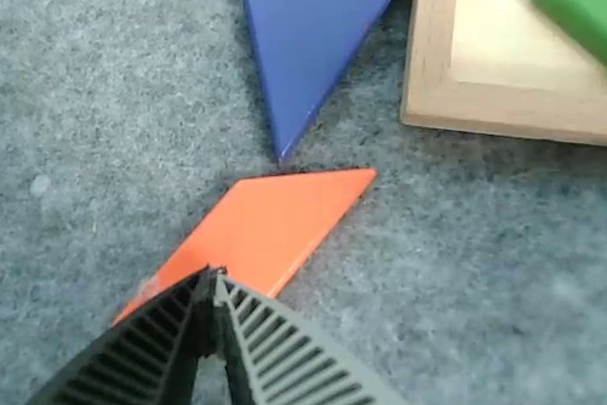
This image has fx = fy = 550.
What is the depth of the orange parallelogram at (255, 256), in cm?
13.3
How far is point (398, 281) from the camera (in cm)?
13.6
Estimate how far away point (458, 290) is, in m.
0.134
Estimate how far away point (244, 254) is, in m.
0.132
